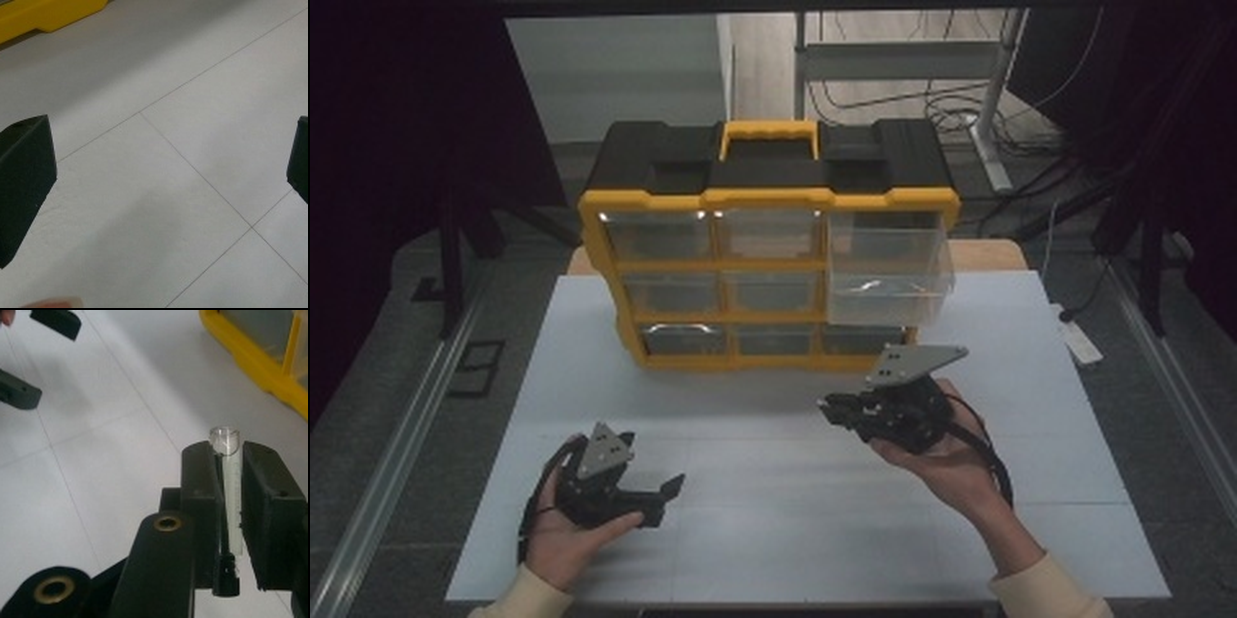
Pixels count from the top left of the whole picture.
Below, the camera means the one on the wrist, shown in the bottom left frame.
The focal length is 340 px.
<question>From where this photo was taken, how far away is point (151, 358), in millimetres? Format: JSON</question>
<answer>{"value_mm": 356}</answer>
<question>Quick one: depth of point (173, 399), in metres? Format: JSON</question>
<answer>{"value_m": 0.319}</answer>
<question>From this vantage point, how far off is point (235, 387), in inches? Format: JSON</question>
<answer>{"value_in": 12.5}</answer>
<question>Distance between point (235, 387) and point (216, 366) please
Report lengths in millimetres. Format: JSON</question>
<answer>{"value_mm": 35}</answer>
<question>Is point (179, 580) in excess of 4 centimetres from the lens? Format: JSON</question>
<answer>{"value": true}</answer>
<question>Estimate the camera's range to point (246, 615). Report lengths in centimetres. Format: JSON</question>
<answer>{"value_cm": 20.5}</answer>
